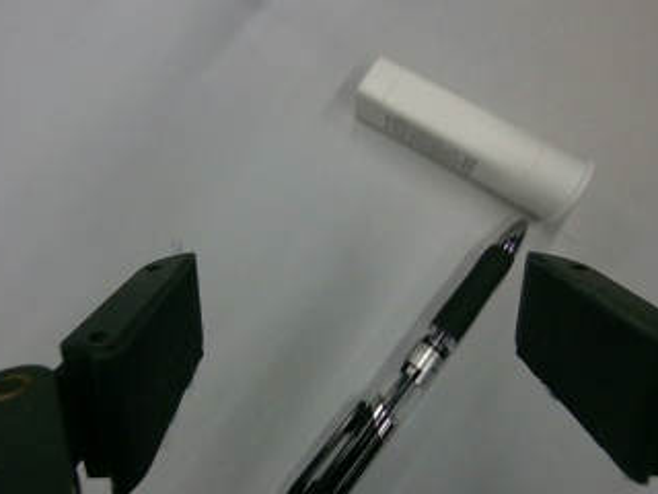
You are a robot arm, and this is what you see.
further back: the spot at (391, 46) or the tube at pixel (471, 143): The spot at (391, 46)
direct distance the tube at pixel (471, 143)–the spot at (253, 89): 0.092 m
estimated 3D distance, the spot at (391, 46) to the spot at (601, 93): 0.091 m
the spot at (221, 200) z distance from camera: 0.175 m
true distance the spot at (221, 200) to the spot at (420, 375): 0.100 m
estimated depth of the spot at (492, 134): 0.159 m
